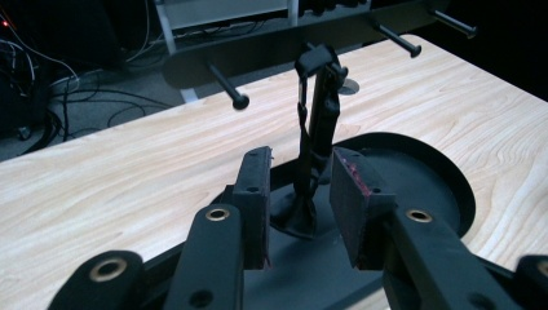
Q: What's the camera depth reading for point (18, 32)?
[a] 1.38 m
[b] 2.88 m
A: [a] 1.38 m
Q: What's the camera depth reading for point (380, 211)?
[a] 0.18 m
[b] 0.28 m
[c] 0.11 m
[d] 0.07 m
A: [d] 0.07 m
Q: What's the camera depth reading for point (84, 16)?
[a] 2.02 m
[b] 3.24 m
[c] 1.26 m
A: [c] 1.26 m
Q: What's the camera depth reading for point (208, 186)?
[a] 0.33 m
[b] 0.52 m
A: [a] 0.33 m
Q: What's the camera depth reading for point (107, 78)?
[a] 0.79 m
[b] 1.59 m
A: [b] 1.59 m
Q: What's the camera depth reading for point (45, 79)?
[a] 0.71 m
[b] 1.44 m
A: [b] 1.44 m
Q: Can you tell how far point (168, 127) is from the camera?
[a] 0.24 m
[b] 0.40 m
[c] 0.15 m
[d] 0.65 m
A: [b] 0.40 m
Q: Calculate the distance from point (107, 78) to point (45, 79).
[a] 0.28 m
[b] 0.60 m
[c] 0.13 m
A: [a] 0.28 m
